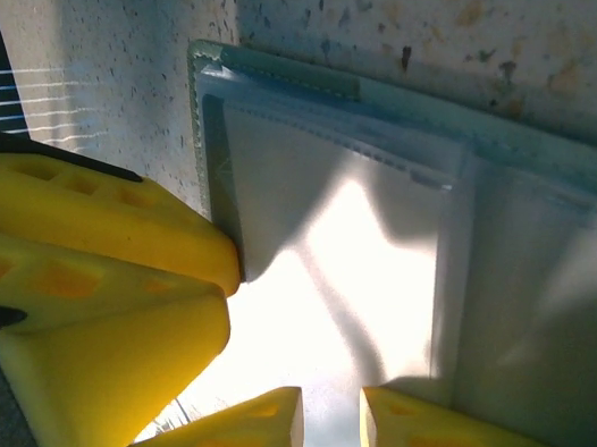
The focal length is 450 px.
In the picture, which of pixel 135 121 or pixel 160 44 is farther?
pixel 135 121

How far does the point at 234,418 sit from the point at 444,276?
0.042 meters

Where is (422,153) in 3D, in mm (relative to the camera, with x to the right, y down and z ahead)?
(19, -10, 66)

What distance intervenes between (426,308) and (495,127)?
0.100 feet

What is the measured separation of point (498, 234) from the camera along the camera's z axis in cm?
6.0

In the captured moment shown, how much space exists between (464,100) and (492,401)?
0.157 ft

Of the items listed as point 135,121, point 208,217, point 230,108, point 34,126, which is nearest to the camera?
point 230,108

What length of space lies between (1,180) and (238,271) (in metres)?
0.057

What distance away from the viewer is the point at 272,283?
111mm

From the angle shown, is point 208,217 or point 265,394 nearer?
point 265,394

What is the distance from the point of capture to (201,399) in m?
0.222

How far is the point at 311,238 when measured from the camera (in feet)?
0.301

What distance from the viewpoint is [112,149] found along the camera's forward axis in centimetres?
24.1

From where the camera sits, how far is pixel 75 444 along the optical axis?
0.235 feet

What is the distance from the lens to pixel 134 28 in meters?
0.166

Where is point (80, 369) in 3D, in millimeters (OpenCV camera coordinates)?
(-34, 23, 69)

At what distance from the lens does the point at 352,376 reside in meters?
0.095

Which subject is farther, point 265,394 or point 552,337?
point 265,394

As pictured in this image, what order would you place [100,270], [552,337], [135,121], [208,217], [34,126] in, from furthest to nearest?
[34,126] > [135,121] > [208,217] > [100,270] > [552,337]

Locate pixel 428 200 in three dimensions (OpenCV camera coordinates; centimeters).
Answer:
(1.9, -0.3, 6.6)

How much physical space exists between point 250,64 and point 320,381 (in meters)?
0.078

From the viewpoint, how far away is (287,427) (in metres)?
0.070

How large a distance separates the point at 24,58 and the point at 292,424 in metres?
0.458
